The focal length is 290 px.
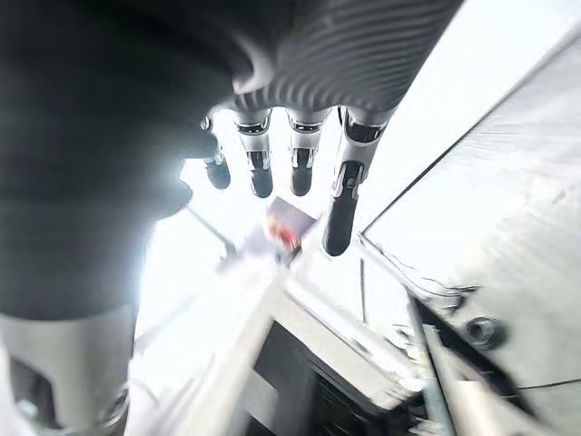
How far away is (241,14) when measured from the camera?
0.161ft

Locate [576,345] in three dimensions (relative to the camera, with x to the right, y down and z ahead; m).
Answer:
(0.734, 0.269, 0.691)

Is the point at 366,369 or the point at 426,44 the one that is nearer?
the point at 426,44

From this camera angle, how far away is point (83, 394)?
7.1 centimetres

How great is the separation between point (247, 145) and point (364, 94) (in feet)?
0.259

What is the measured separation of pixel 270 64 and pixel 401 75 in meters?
0.034

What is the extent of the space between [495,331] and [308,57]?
44.67 inches

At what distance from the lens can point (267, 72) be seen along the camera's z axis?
0.069m

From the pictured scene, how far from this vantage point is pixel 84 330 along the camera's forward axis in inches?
2.42

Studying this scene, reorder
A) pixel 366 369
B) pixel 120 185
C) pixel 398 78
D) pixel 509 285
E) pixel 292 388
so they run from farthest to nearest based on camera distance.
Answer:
pixel 509 285, pixel 366 369, pixel 292 388, pixel 398 78, pixel 120 185

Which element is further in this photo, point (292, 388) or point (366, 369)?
point (366, 369)

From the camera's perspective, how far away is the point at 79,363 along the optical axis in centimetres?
6.6

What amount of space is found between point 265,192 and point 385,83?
0.402 feet

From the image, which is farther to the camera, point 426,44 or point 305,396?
point 305,396

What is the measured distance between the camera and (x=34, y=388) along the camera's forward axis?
0.065 metres

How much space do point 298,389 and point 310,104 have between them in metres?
0.468

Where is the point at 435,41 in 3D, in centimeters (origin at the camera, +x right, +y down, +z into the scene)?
(3.6, -4.4, 6.4)

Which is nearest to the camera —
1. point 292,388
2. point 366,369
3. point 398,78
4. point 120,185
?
point 120,185

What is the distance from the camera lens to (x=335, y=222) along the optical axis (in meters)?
0.141

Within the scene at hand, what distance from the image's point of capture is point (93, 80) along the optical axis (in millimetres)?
43

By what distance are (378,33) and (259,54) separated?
26 millimetres

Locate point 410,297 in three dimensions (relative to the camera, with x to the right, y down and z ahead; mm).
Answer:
(197, 92, 423)

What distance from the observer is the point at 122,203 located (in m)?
0.054
